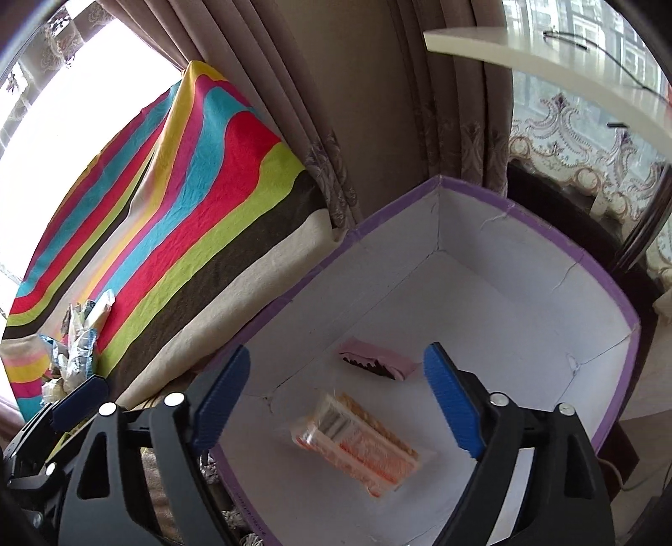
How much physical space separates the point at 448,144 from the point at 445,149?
0.034 meters

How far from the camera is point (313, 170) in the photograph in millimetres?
576

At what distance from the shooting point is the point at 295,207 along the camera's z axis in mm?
208

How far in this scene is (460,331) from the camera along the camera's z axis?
249 mm

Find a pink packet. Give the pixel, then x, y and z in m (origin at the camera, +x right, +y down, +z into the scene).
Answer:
[376,361], at (0.038, 0.081, 0.242)

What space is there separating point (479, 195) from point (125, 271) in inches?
17.51

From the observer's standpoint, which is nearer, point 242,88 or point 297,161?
point 297,161

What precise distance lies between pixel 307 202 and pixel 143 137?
1.823 feet

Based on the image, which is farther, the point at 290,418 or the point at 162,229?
the point at 162,229

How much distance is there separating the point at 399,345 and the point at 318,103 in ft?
1.727

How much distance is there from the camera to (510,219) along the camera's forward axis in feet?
0.622

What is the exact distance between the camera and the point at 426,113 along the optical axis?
64.0 centimetres

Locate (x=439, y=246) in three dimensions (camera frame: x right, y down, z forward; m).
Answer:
(0.128, -0.041, 0.303)

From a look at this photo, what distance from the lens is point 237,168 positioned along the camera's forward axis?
0.804 ft

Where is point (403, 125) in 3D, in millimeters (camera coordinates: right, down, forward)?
(209, -484, 690)

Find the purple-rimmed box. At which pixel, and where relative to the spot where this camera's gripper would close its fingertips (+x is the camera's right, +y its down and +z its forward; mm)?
[542, 229], offset (172, -78, 35)

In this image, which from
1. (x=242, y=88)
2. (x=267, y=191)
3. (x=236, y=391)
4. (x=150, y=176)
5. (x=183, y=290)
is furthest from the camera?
(x=242, y=88)

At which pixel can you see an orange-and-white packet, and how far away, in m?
[357, 447], 0.186 m

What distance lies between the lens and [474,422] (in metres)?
0.061

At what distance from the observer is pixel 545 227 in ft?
0.527
